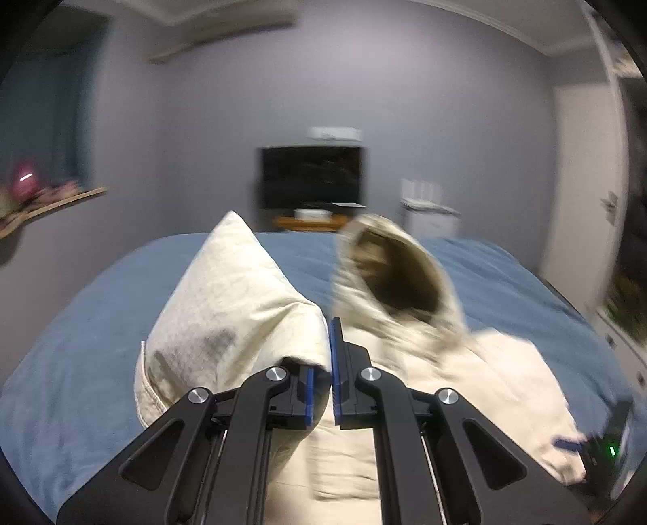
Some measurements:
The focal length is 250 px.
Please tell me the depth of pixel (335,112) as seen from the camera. Measured from the camera, pixel (335,112) is 1.563 metres away.
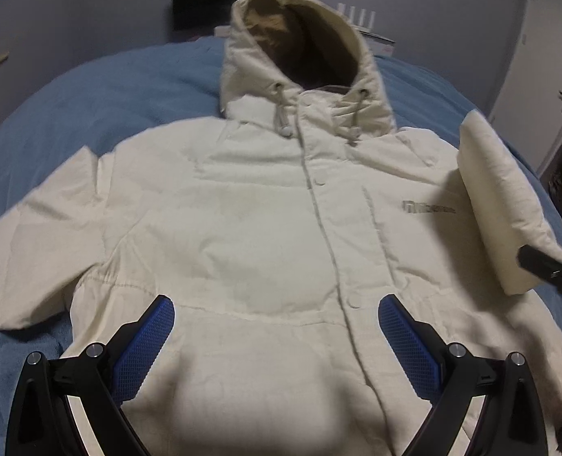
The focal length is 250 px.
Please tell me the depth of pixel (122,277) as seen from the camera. Measured from the camera, pixel (122,277) is 0.175 metres away.
